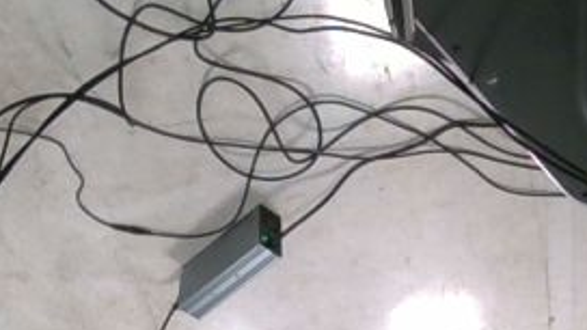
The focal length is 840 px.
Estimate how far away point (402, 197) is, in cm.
145.9
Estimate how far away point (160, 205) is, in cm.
143.7
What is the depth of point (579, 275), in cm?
161.6
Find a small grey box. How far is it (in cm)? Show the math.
Pixel: (251, 242)
Endpoints: (178, 301), (279, 221)
Span in the image = √((279 − 178)² + (301 − 221)²) = 129 px
Real span ≈ 22.4 cm
Distance = focal length × real span ÷ span in the image = 840 × 22.4 ÷ 129 = 145.9 cm
